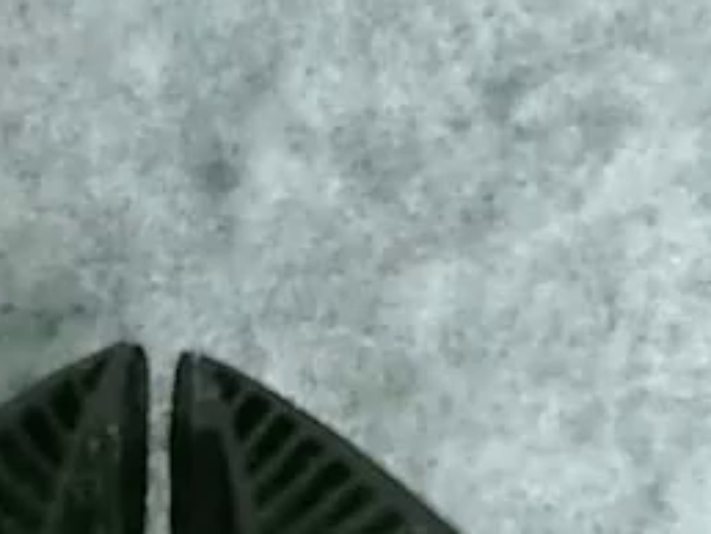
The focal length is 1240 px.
<question>I want to know how far the surface at (x=478, y=227) is from the camera. Use inches.</question>
<answer>roughly 5.5in</answer>
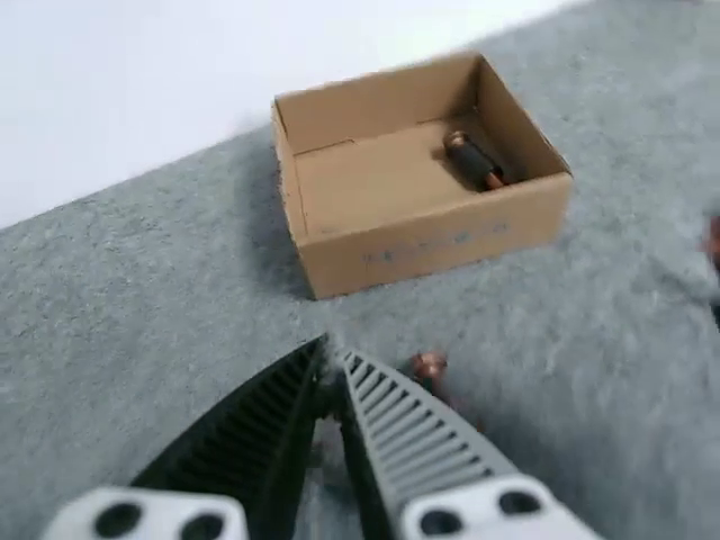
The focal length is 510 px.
<question>I want to know how far the surface at (x=666, y=378) is from the camera. Use inches.</question>
<answer>roughly 9.5in</answer>
